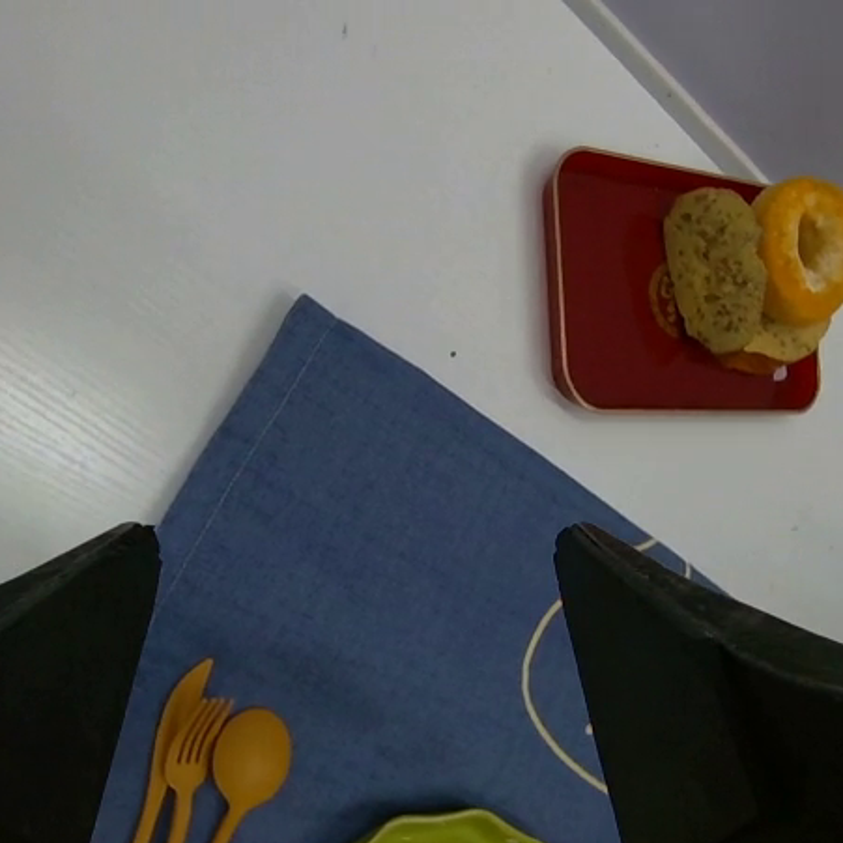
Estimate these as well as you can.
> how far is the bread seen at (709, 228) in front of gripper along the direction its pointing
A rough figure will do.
322 mm.
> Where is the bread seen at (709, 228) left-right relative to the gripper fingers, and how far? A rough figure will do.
213 mm to the right.
